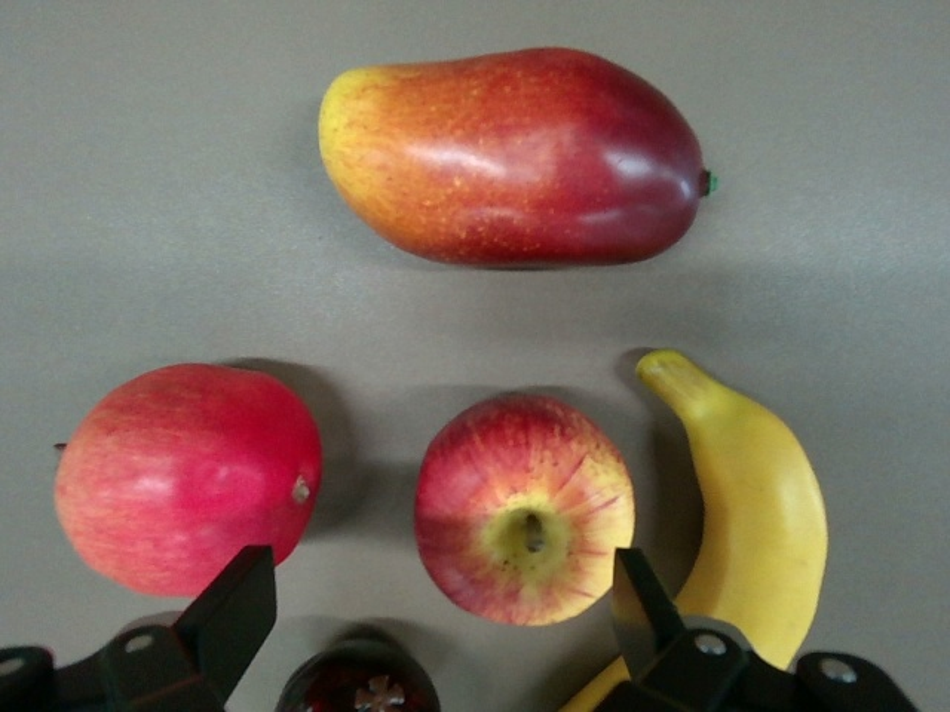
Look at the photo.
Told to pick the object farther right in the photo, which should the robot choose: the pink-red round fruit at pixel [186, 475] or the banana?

the banana

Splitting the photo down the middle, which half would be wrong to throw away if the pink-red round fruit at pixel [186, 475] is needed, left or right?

left

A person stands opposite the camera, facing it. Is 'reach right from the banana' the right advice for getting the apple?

yes

